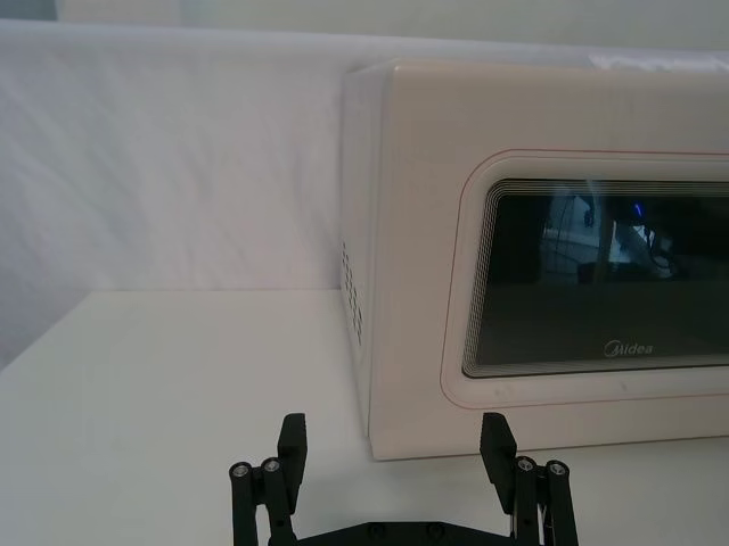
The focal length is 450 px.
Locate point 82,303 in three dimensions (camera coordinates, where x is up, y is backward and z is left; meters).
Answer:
(-0.035, -0.509, 0.325)

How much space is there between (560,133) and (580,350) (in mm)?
141

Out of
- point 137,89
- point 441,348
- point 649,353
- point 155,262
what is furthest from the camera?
point 155,262

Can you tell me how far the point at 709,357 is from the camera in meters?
0.30

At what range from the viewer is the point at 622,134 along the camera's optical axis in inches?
8.82

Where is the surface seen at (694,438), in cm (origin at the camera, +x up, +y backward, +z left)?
(-12.5, -33.6, -24.4)

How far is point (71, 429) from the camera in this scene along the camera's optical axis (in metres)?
0.33

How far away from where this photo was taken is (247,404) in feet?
1.21

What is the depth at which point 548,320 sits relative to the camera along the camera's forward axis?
0.896 feet

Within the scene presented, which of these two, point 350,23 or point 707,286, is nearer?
point 707,286

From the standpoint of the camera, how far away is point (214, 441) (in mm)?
329

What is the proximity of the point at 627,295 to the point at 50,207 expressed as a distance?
0.57 metres

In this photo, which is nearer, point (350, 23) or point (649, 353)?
point (649, 353)

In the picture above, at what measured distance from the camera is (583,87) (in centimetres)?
21.2

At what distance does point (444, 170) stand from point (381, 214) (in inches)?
1.52

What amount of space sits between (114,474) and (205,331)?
0.608ft

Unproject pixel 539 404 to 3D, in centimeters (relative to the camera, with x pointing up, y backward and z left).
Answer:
(-8.6, -29.2, -11.1)

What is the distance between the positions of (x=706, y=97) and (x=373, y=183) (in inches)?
6.76

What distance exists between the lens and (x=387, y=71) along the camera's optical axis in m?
0.21

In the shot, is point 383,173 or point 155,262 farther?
point 155,262

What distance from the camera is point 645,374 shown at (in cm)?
29.8

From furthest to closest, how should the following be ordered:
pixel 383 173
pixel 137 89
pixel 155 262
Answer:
pixel 155 262
pixel 137 89
pixel 383 173

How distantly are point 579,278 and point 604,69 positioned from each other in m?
0.11
